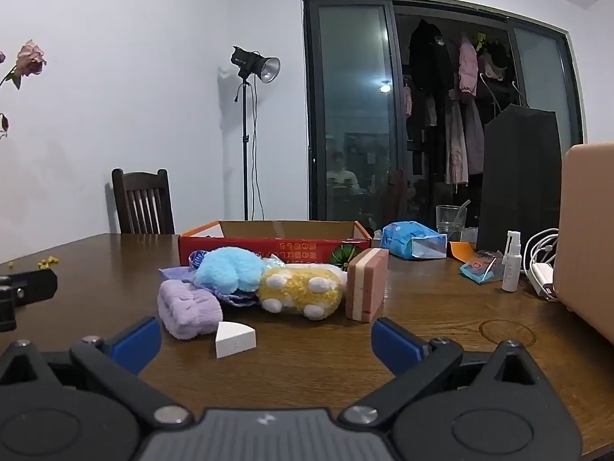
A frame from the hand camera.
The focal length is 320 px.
nearer item, the rolled lilac towel located at (x=188, y=315) vs the fluffy blue plush paw located at (x=229, y=269) = the rolled lilac towel
longest extent of the yellow plush paw located at (x=301, y=288) = 99mm
camera range to the pink-and-white sponge located at (x=366, y=284) = 348mm
the wooden table located at (x=301, y=365) camera range = 276mm
the red cardboard box located at (x=266, y=244) vs the white wedge located at (x=236, y=339) farther = the red cardboard box
